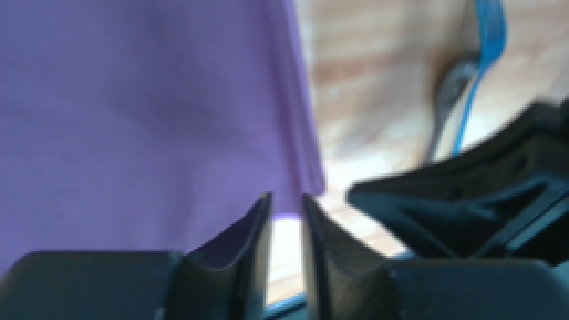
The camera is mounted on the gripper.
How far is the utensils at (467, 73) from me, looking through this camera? 21.6 centimetres
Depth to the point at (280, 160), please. 21.8 centimetres
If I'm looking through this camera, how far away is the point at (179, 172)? 19.3 centimetres
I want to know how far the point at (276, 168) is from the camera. 22.1 centimetres
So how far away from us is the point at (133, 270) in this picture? 3.2 centimetres
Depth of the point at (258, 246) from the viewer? 8.3 centimetres
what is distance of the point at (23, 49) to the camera 12.8 centimetres
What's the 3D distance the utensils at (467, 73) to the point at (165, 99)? 21.5 centimetres
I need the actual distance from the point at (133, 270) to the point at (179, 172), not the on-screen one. 17.0 centimetres
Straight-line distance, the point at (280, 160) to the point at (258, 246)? 13.8 centimetres
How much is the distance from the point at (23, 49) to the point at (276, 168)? 15.4 centimetres
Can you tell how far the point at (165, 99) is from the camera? 16.3 centimetres
